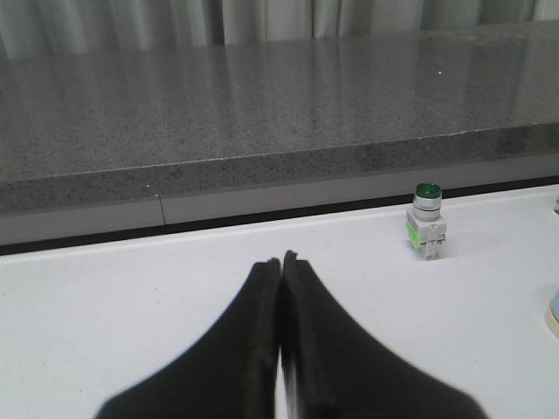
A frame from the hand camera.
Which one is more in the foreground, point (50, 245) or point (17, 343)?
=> point (17, 343)
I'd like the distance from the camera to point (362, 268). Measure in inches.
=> 18.2 inches
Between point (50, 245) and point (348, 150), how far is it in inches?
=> 14.9 inches
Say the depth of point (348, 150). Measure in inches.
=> 20.0 inches
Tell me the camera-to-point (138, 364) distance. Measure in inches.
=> 14.5 inches
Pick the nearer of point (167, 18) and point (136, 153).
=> point (136, 153)
